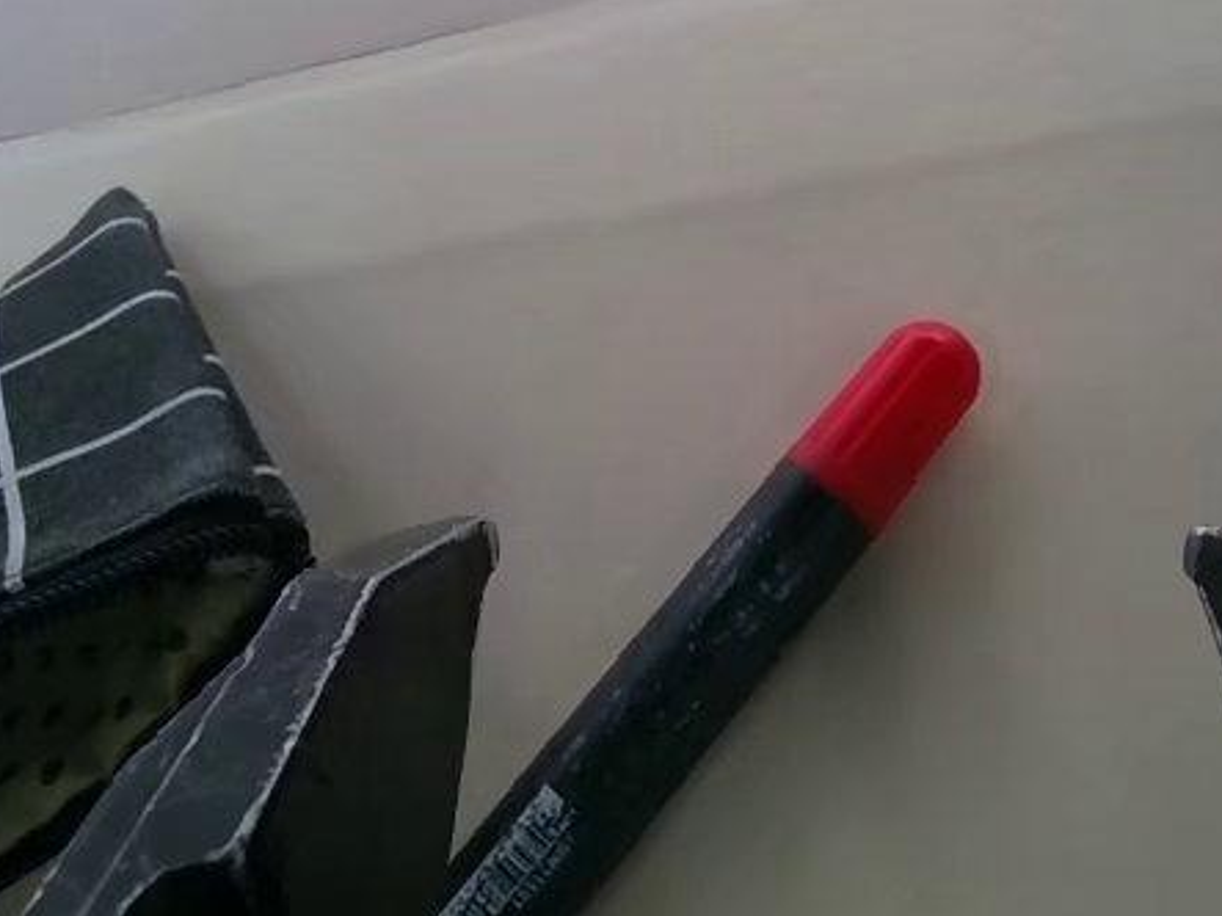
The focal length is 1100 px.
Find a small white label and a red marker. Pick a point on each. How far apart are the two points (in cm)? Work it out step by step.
Small white label: pixel (539, 837), depth ≈ 14.5 cm
Red marker: pixel (644, 727), depth ≈ 14.6 cm
Difference in the image plane ≈ 2.0 cm
Depth difference = 14.6 - 14.5 = 0.1 cm
Total distance = √(difference in the image plane² + depth difference²) = √(2.0² + 0.1²) = 2.0 cm
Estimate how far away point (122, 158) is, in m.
0.215
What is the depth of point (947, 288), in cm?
16.5
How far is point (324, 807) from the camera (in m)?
0.063
